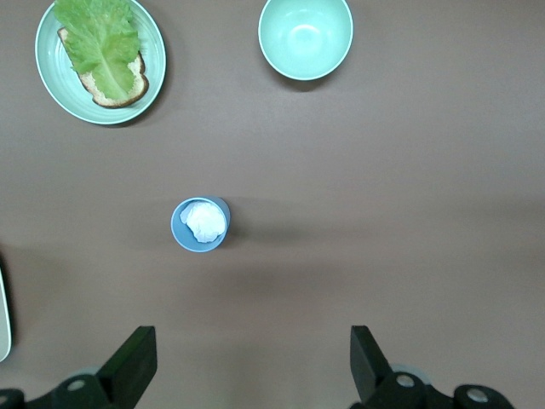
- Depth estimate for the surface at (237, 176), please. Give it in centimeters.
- 55.2 centimeters.
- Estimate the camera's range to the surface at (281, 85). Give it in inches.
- 20.7 inches.
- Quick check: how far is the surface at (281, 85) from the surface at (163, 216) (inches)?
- 11.5 inches.
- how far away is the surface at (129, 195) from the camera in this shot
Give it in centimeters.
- 55.9 centimeters.
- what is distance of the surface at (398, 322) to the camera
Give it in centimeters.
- 59.3 centimeters.
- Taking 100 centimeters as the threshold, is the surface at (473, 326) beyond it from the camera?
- No.
